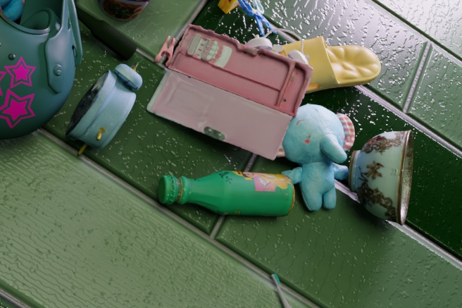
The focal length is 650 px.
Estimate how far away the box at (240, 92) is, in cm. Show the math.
Opposite edges: (154, 59), (296, 113)
Actual size across the line of sight ≈ 25.1 cm
Size in pixels = √((296 − 154)² + (113 − 59)²) = 152 px
Depth = focal length × actual size ÷ size in pixels = 650 × 25.1 ÷ 152 = 107.3 cm
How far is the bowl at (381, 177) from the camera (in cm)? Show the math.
Opposite edges: (400, 130), (400, 224)
Actual size across the line of sight ≈ 16.0 cm
Size in pixels = 224 − 130 = 94 px
Depth = focal length × actual size ÷ size in pixels = 650 × 16.0 ÷ 94 = 110.6 cm
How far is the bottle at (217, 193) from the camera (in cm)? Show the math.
Opposite edges: (157, 188), (295, 197)
Actual size across the line of sight ≈ 21.4 cm
Size in pixels = √((295 − 157)² + (197 − 188)²) = 138 px
Depth = focal length × actual size ÷ size in pixels = 650 × 21.4 ÷ 138 = 100.8 cm
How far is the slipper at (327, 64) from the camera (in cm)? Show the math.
Opposite edges: (274, 47), (380, 72)
Actual size across the line of sight ≈ 20.3 cm
Size in pixels = √((380 − 274)² + (72 − 47)²) = 109 px
Depth = focal length × actual size ÷ size in pixels = 650 × 20.3 ÷ 109 = 121.1 cm
